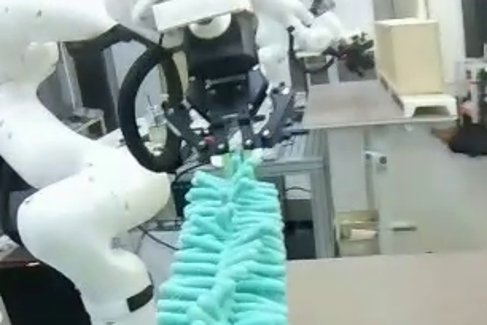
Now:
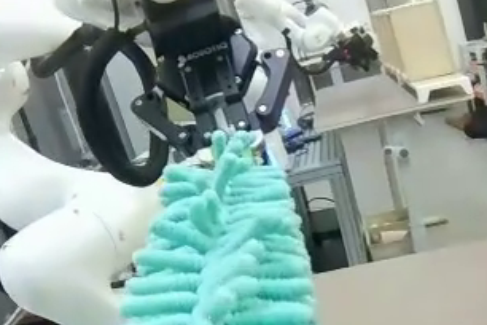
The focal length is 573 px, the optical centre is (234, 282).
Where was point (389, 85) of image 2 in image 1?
[380, 92]
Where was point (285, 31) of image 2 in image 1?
[290, 28]
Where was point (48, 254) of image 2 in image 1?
[65, 213]
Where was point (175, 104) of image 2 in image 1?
[197, 114]
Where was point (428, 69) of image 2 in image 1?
[419, 85]
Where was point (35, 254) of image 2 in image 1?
[55, 213]
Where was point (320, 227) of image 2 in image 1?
[295, 215]
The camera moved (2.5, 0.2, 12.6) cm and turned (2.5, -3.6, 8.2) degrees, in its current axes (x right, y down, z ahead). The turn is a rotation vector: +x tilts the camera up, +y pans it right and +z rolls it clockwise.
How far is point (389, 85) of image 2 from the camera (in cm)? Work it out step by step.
Match in image 1: (380, 92)
Lens distortion: too large to triangulate
Depth by eye ≈ 237.1 cm
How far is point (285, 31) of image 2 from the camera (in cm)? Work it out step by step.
Match in image 1: (290, 28)
Lens distortion: too large to triangulate
Depth by eye ≈ 184.2 cm
